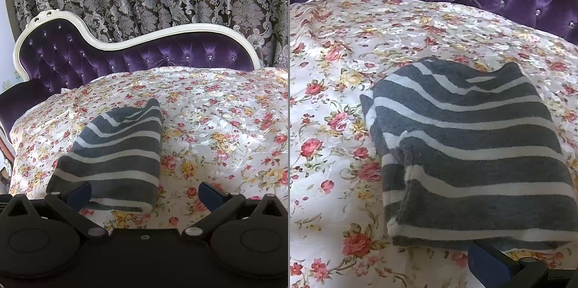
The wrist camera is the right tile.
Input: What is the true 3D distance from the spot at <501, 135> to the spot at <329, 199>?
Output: 6.1 in.
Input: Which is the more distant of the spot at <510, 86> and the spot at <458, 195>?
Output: The spot at <510, 86>.
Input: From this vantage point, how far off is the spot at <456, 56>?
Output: 16.2 in.
